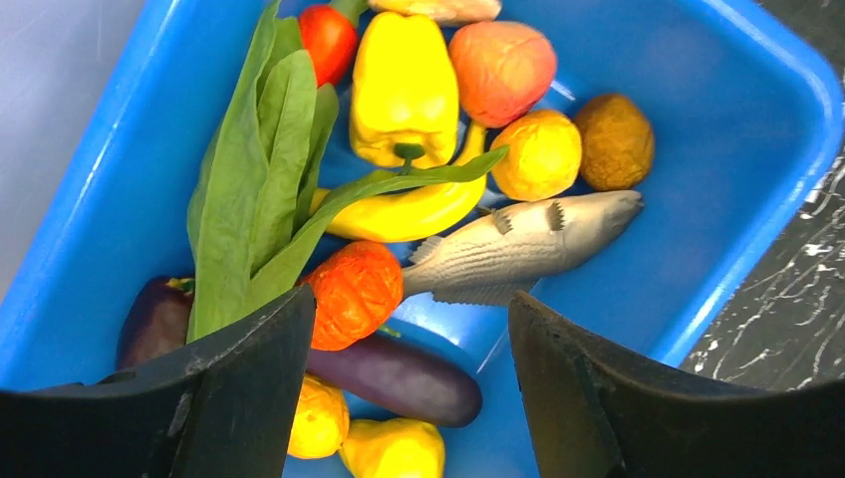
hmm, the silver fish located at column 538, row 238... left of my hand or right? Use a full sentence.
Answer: To line up with the silver fish located at column 538, row 238, the gripper must shift right.
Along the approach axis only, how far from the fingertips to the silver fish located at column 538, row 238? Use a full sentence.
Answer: The approach depth from the fingertips to the silver fish located at column 538, row 238 is about 4.3 inches.
